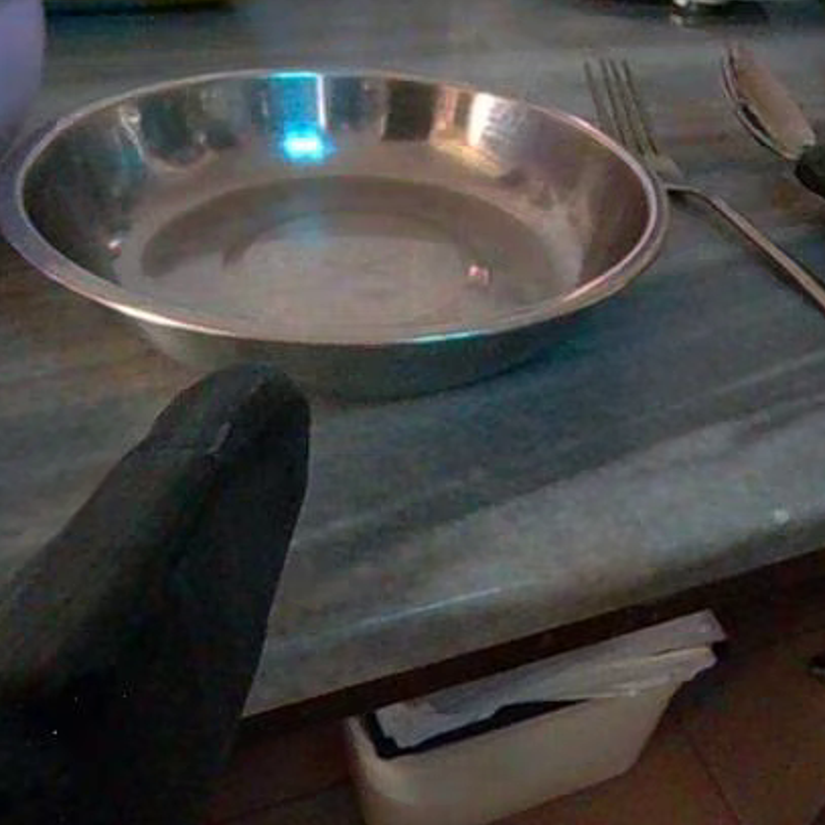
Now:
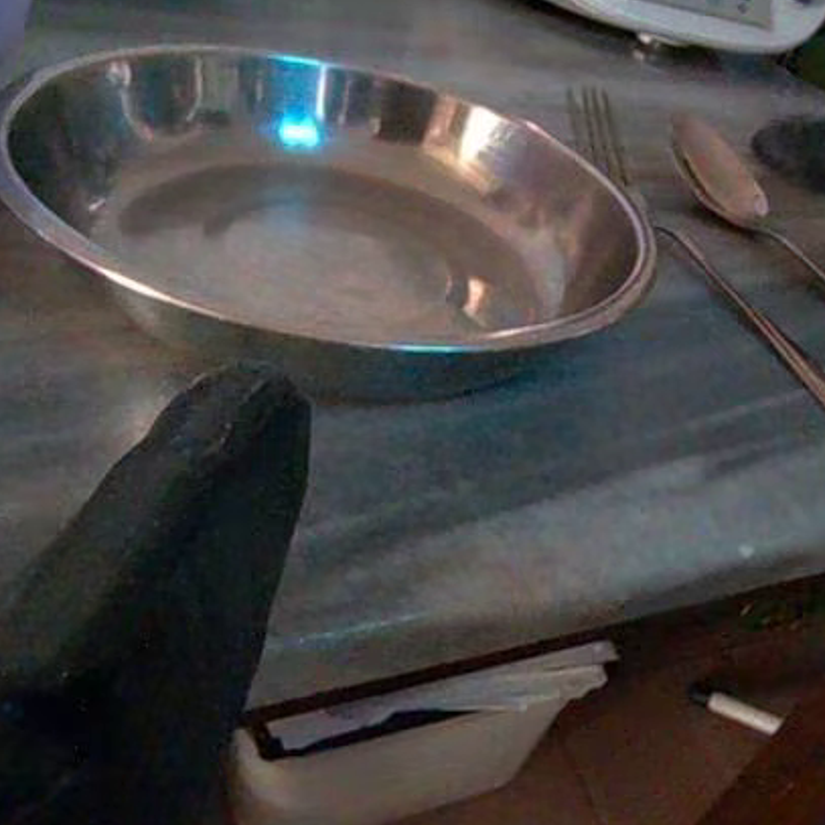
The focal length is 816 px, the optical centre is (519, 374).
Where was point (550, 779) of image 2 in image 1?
[674, 763]
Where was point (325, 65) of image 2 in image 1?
[323, 75]
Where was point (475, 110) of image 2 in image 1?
[478, 97]
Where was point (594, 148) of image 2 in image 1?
[623, 121]
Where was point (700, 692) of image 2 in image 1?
[821, 666]
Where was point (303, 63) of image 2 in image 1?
[301, 77]
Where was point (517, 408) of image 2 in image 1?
[535, 391]
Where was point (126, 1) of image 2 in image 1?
[158, 43]
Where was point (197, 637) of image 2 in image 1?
on the gripper
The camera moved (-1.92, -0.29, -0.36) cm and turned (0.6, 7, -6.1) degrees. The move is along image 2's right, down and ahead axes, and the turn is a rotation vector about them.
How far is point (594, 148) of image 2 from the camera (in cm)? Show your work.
Match in image 1: (623, 121)
Lens distortion: small
With the camera's turn undone = (623, 121) rotated by (-0.6, -7, 6.1) degrees = (548, 140)
Shift in x = 548 - 594 = -46 px
Pixels from centre = 548 - 519 = 29 px
Depth = (focal length × move right - pixels from centre × move ahead) / shift = (816 × (-1.92) - 29 × (-0.36)) / (-46) = (-1566.72 - (-10.44)) / (-46) = -1556.28 / (-46) = 33.8 cm
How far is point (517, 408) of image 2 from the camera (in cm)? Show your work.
Match in image 1: (535, 391)
Lens distortion: small
With the camera's turn undone = (535, 391) rotated by (-0.6, -7, 6.1) degrees = (433, 396)
Shift in x = 433 - 517 = -84 px
Pixels from centre = 433 - 519 = -86 px
Depth = (focal length × move right - pixels from centre × move ahead) / shift = (816 × (-1.92) - (-86) × (-0.36)) / (-84) = (-1566.72 - 30.96) / (-84) = -1597.68 / (-84) = 19.0 cm
